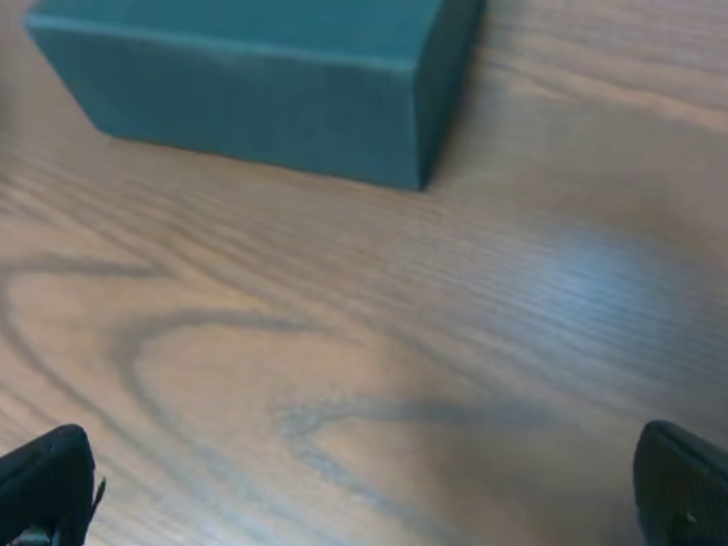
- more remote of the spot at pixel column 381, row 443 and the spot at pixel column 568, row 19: The spot at pixel column 568, row 19
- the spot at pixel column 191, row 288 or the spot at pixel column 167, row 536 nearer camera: The spot at pixel column 167, row 536
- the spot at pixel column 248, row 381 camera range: 0.258 m
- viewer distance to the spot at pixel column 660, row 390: 0.237 m
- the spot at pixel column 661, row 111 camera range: 0.310 m
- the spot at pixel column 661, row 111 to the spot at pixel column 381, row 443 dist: 0.238 m
